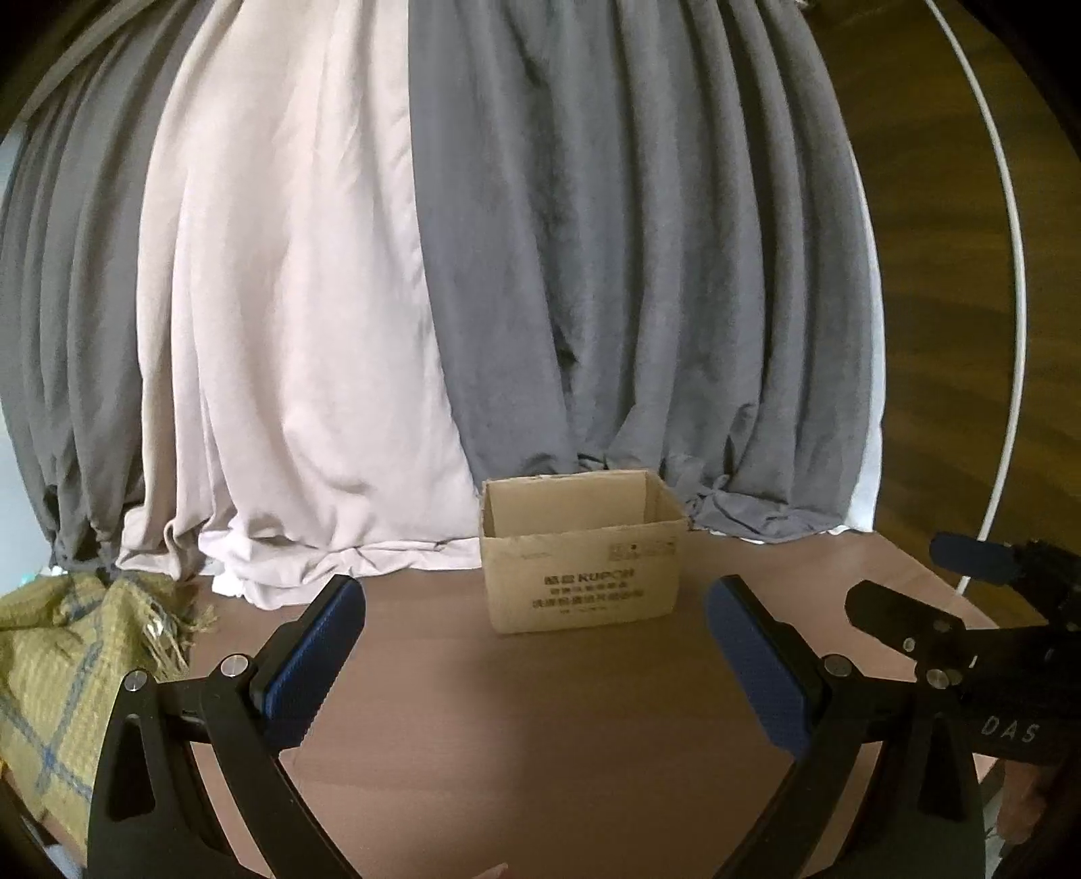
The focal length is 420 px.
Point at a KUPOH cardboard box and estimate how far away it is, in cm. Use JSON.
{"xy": [575, 550], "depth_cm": 43.5}
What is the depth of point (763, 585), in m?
0.519
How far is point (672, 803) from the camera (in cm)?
25.2
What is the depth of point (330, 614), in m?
0.085
